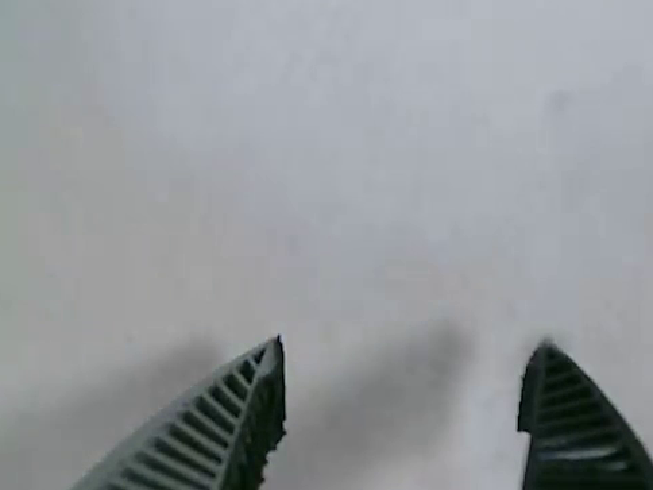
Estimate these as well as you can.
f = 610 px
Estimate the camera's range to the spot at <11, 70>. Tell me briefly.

The distance from the camera to the spot at <11, 70> is 13.8 cm.

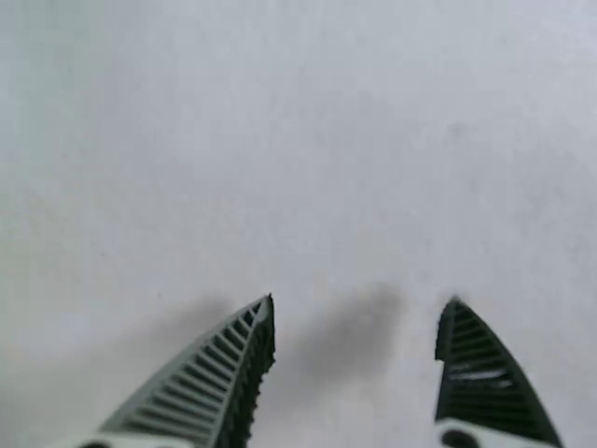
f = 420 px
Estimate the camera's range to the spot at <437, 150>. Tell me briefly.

The distance from the camera to the spot at <437, 150> is 14.6 cm.

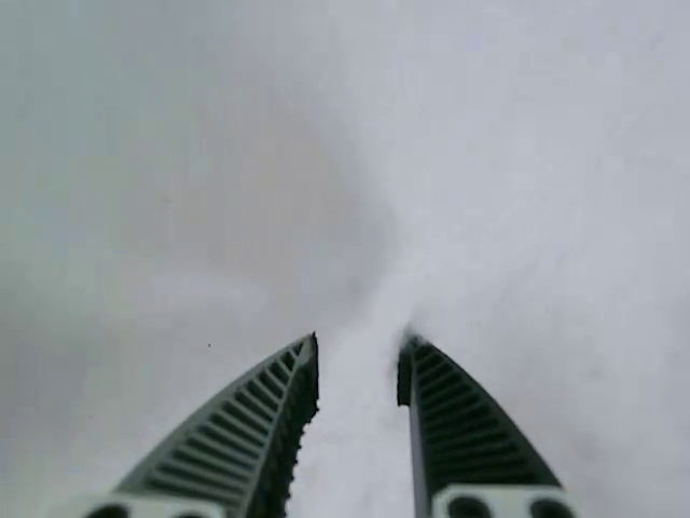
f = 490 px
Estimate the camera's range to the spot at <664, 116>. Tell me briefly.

The distance from the camera to the spot at <664, 116> is 15.6 cm.

